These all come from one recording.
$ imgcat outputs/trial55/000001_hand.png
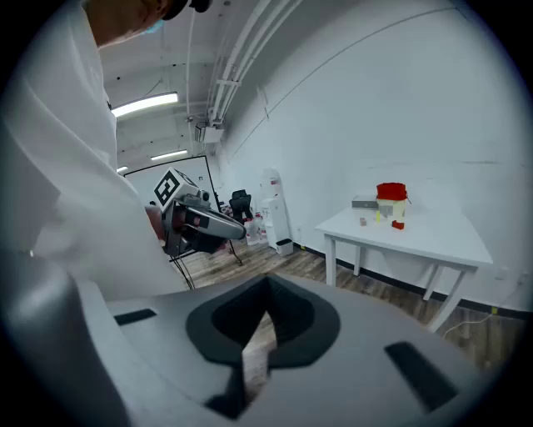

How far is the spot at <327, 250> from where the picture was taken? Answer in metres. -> 0.75
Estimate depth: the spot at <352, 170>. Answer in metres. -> 0.96
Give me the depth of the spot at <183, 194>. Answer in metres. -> 0.20
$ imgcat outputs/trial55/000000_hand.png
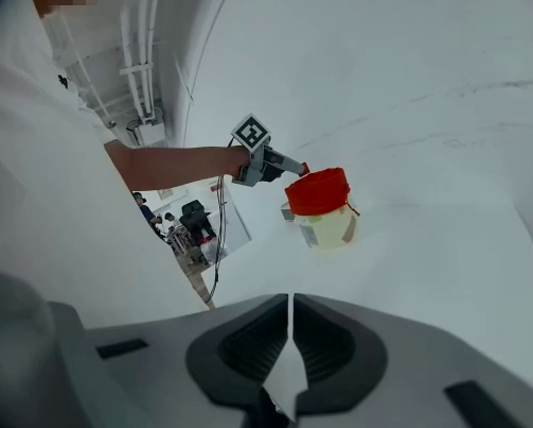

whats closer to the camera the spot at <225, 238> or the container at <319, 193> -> container at <319, 193>
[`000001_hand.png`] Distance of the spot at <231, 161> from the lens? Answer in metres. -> 3.51
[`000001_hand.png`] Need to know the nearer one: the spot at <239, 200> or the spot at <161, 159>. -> spot at <239, 200>
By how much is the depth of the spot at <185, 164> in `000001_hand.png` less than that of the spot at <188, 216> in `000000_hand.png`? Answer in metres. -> 0.95
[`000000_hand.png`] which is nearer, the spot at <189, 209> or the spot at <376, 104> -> spot at <376, 104>
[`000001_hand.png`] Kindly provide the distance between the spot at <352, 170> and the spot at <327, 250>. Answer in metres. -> 0.75
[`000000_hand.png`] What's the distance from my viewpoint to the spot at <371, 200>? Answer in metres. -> 0.52
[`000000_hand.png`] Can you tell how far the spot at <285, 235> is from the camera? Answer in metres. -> 0.64
